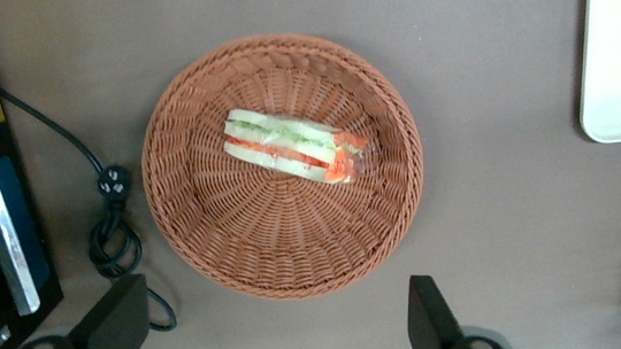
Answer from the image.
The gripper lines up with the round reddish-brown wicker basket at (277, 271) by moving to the left.
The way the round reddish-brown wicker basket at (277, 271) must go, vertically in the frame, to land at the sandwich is up.
